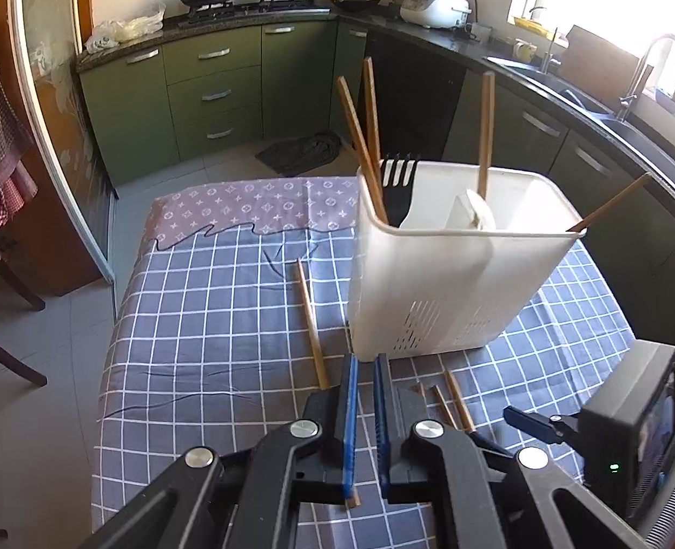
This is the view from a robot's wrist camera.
Estimate the distance between the camera and the spot at pixel (380, 321). 0.22 m
Any idea how far the spot at pixel (275, 31) is from the spot at pixel (380, 321)? 1.61 m
Camera-to-spot at pixel (275, 31) range? 1.26 m
Guess how far the spot at pixel (374, 16) is from the lens. 1.29 m
what is the distance from camera to the spot at pixel (409, 54) minus the distance to the spot at pixel (192, 411) 0.81 m
